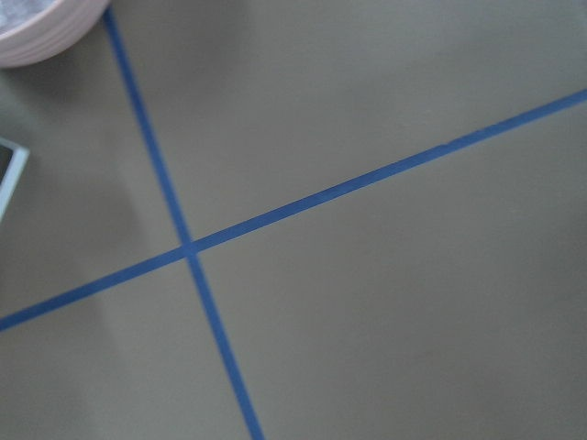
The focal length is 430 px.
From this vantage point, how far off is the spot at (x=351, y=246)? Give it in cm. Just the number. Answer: 34.5
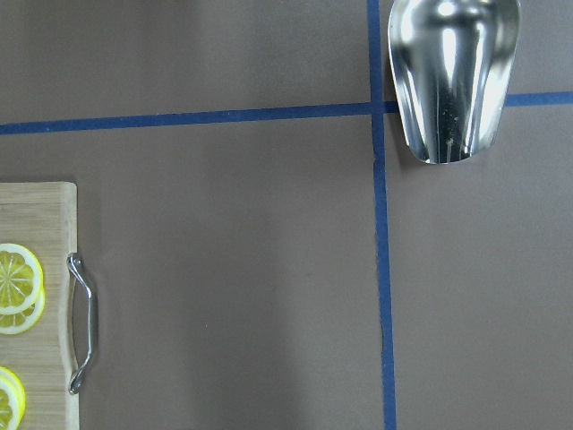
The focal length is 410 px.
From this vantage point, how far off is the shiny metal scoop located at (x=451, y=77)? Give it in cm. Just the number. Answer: 32.4
